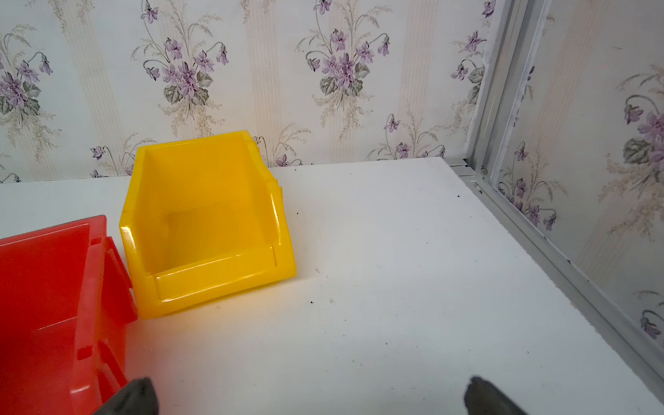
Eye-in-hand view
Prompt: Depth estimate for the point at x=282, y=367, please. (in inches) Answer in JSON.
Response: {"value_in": 8.8}

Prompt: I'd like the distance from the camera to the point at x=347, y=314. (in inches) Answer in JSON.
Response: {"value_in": 10.4}

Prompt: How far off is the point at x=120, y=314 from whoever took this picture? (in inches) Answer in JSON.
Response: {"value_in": 8.9}

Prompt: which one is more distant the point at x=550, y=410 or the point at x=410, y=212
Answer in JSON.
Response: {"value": "point at x=410, y=212"}

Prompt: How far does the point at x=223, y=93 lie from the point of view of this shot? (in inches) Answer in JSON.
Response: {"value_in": 17.6}

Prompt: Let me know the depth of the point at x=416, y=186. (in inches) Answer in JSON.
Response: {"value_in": 17.1}

